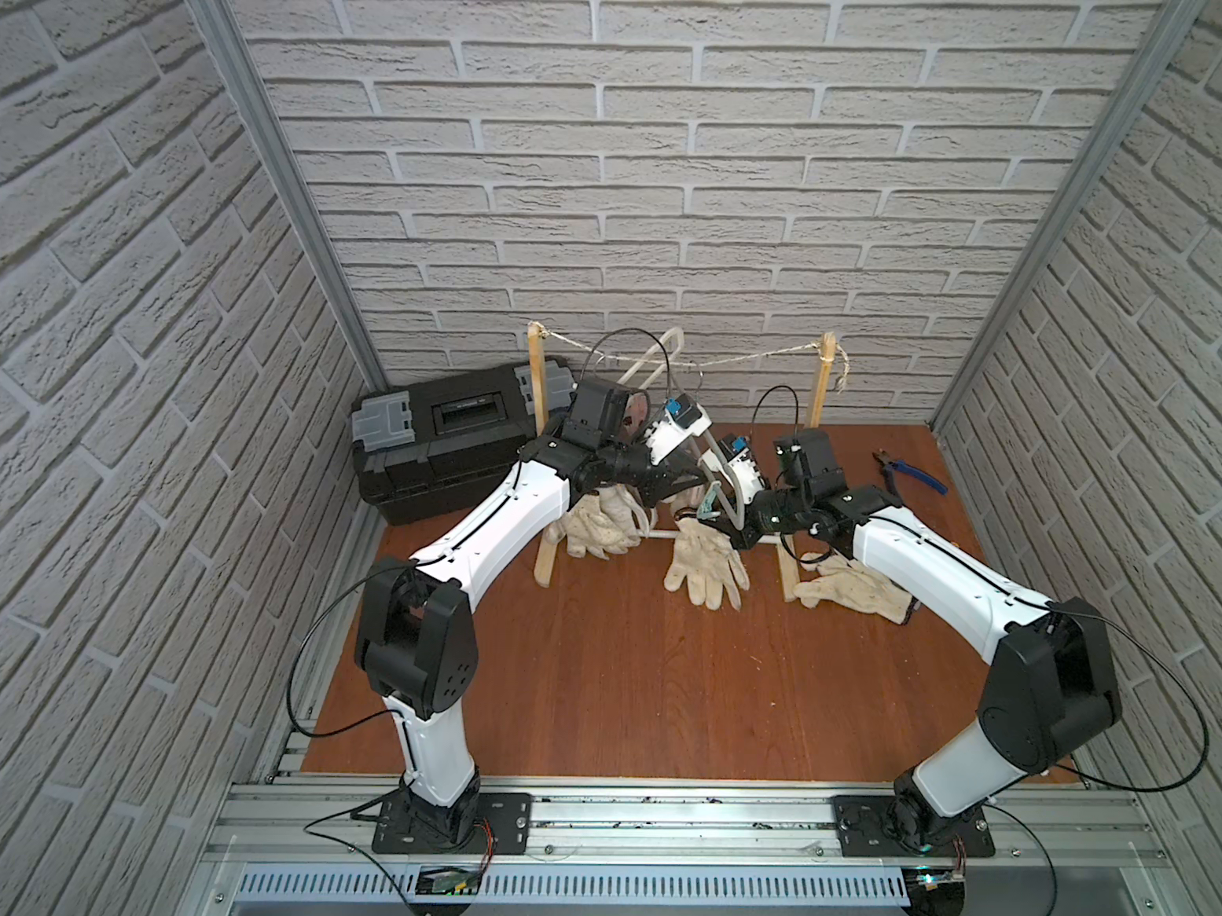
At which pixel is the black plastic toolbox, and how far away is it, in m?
(435, 452), 0.950 m
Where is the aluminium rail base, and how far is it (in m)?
(691, 859), 0.748 m
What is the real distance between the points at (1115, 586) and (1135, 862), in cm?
35.2
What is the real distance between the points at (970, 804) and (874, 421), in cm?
82.2
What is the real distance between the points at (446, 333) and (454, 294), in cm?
9.6
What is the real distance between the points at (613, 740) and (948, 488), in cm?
80.0
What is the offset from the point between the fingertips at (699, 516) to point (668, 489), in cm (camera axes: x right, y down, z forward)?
-5.1, -4.2, -8.5
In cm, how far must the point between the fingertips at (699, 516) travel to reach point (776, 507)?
14.3
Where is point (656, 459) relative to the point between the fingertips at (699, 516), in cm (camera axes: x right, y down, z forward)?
-6.7, -8.0, -11.0
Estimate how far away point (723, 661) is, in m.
0.901
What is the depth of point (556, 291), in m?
1.039
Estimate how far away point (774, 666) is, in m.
0.899
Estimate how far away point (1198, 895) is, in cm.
69.8
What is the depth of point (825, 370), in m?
0.707
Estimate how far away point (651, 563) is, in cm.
100.8
